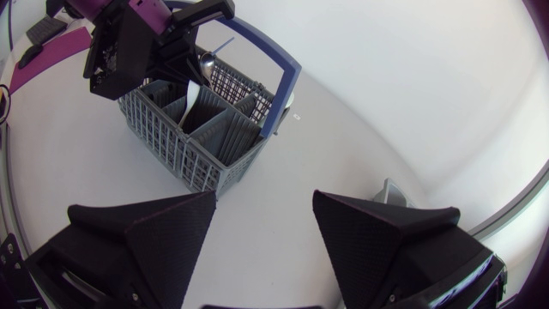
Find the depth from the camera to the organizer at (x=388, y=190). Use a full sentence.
From the lens, the organizer at (x=388, y=190) is about 14.1 in away.

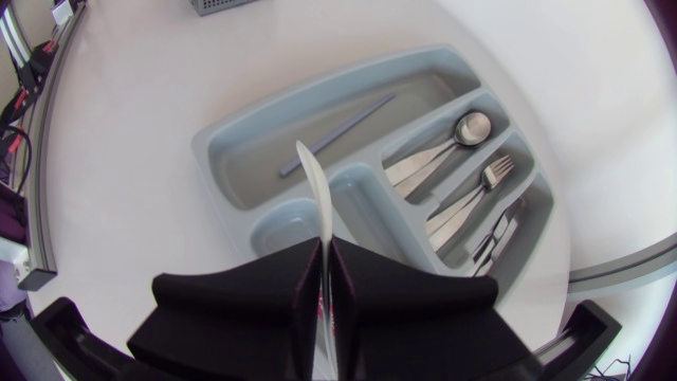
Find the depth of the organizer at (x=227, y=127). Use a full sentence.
From the lens, the organizer at (x=227, y=127) is about 7.4 in away.

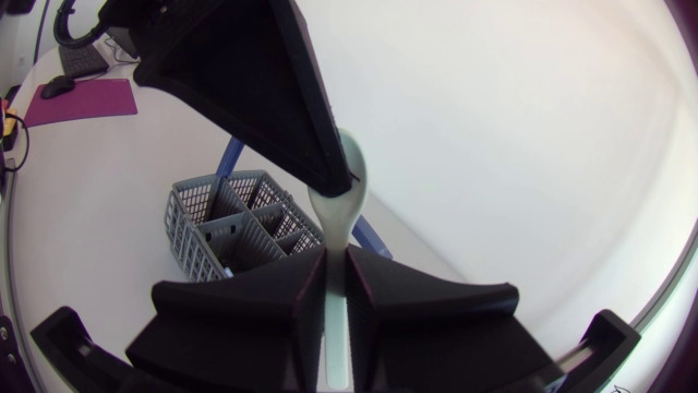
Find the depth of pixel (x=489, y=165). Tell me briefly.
From the lens, pixel (x=489, y=165) is about 23.6 in away.

